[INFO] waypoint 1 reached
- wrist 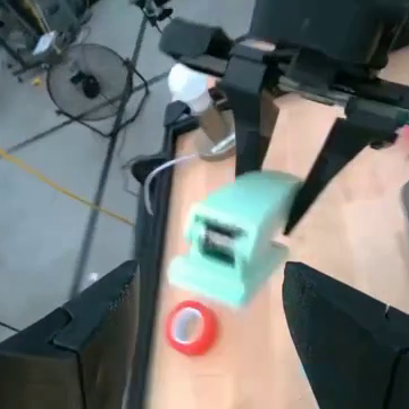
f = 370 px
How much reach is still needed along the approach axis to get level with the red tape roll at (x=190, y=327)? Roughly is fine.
11 in.
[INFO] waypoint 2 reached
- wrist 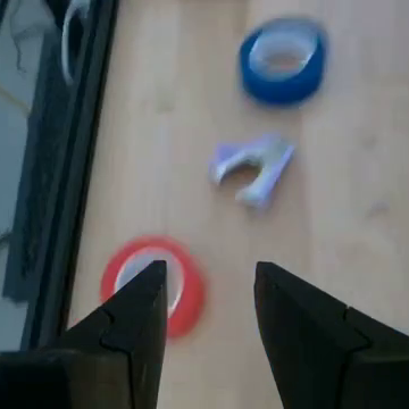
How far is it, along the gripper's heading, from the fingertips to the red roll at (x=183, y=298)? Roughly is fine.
3 in.
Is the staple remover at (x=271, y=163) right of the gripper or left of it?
Right.
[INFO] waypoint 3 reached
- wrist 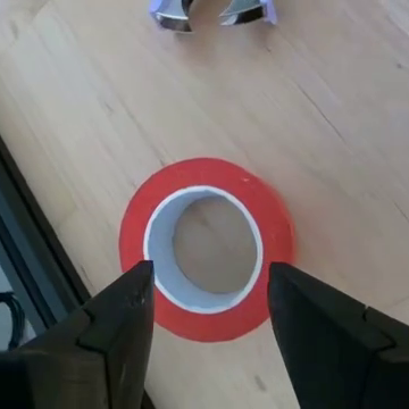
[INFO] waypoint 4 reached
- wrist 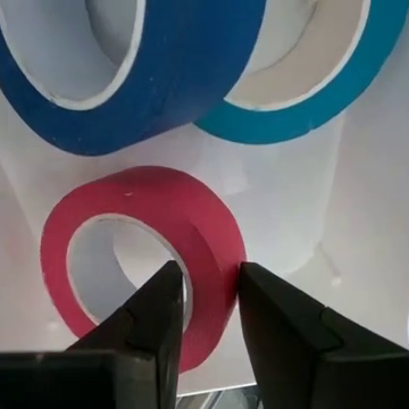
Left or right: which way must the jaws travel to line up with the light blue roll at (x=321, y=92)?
Right.
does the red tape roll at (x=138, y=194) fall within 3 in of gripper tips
Yes.
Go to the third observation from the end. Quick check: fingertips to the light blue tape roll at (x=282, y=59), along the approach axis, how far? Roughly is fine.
7 in.
